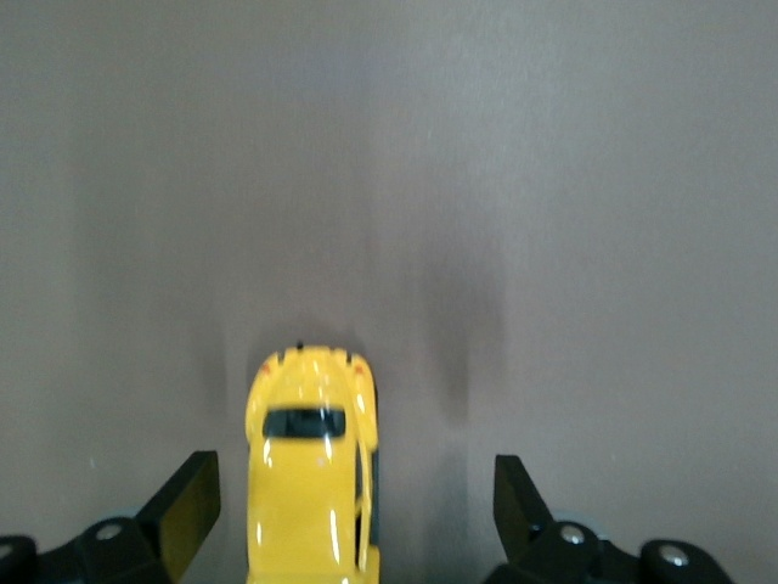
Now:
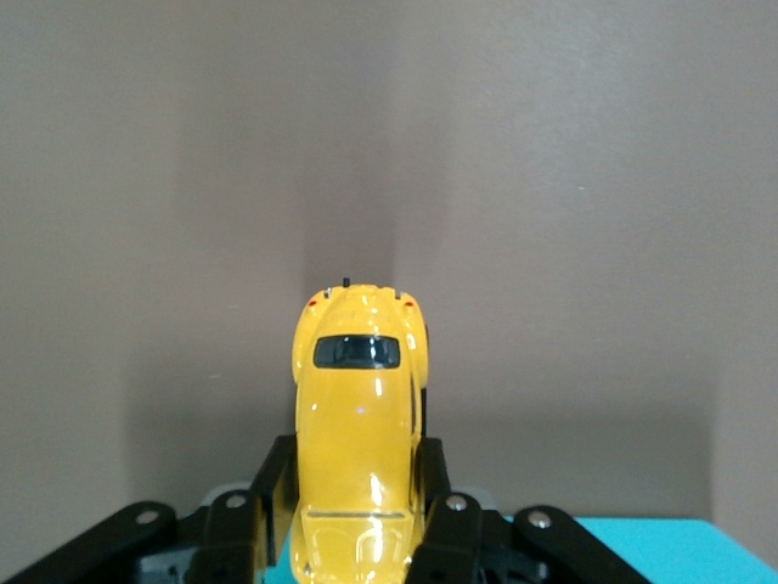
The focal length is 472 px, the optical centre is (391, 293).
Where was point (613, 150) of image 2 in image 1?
[600, 196]
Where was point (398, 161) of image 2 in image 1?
[306, 233]
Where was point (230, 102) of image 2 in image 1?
[56, 168]
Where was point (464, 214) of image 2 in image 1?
[407, 301]
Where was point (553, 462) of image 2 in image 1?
out of view
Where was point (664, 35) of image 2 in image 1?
[648, 43]
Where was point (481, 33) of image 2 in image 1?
[407, 52]
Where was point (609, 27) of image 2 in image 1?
[576, 35]
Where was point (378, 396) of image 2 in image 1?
moved
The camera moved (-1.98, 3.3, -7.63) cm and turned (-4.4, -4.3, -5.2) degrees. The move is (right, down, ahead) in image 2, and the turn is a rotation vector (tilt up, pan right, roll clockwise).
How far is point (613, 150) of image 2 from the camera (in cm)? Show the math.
Match in image 1: (600, 196)
Lens distortion: small
Corrected for the turn = (600, 196) rotated by (4.4, 4.3, 5.2) degrees = (658, 175)
Disparity in x = 658 - 613 = 45 px
Pixels from centre = 658 - 391 = 267 px
Depth = (focal length * move right - pixels from centre * move ahead) / disparity = (472 * (-1.98) - 267 * (-7.63)) / 45 = (-934.56 - (-2037.21)) / 45 = 1102.65 / 45 = 24.5 cm
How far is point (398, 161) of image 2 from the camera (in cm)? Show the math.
Match in image 1: (306, 233)
Lens distortion: small
Corrected for the turn = (306, 233) rotated by (4.4, 4.3, 5.2) degrees = (349, 191)
Disparity in x = 349 - 398 = -49 px
Pixels from centre = 349 - 391 = -42 px
Depth = (focal length * move right - pixels from centre * move ahead) / disparity = (472 * (-1.98) - (-42) * (-7.63)) / (-49) = (-934.56 - 320.46) / (-49) = -1255.02 / (-49) = 25.6 cm
